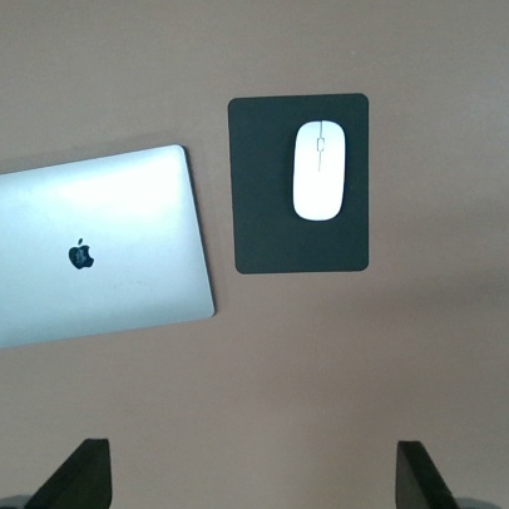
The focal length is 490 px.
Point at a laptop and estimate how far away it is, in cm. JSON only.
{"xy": [77, 248], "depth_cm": 59.6}
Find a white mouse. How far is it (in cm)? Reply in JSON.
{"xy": [320, 157], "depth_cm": 55.7}
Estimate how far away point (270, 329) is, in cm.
62.0
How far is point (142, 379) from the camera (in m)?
0.636
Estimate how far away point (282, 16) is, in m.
0.549
